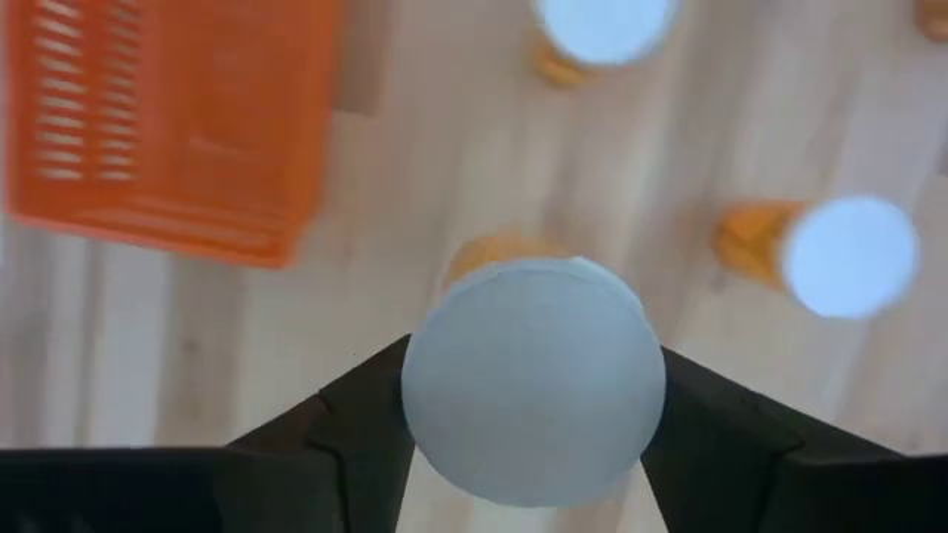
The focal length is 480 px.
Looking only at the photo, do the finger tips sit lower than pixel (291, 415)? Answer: No.
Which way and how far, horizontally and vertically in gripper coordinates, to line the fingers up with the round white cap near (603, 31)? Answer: The gripper should go 0.032 meters right and 0.074 meters up.
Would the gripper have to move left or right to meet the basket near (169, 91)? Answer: Should be left.
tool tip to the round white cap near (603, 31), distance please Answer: approx 0.113 meters
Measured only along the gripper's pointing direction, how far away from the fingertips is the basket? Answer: Still 0.145 meters.
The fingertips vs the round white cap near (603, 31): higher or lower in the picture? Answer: In the picture, the fingertips appear lower than the round white cap near (603, 31).
